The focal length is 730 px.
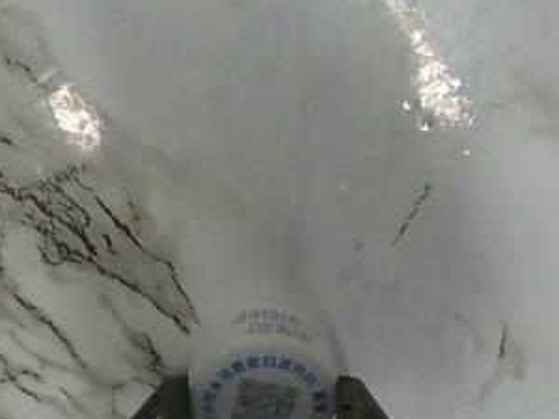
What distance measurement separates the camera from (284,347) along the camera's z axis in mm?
128

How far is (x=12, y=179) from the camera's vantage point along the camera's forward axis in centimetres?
13.0

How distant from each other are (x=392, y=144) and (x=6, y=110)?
0.217 feet

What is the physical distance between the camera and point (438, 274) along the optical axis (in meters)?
0.143

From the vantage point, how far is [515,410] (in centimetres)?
15.7

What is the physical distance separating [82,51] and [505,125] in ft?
0.242

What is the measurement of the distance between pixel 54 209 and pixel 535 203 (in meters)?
0.089

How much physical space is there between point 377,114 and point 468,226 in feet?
0.094

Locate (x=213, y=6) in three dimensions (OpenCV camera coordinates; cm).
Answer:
(-1.1, -3.2, 12.2)

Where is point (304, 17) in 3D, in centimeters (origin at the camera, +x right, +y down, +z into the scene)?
(0.4, -3.1, 12.3)

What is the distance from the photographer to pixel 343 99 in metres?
0.129

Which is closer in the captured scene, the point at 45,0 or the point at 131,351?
the point at 45,0

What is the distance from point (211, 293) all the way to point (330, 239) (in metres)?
0.025

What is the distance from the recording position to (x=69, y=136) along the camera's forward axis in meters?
0.128

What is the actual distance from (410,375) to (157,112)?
0.245 feet

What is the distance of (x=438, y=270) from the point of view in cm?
14.3

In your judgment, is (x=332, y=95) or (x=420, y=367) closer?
(x=332, y=95)

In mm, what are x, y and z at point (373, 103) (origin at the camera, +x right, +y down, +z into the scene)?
(16, -18, 129)

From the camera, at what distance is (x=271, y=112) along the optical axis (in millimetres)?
129

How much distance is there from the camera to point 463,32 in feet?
0.413
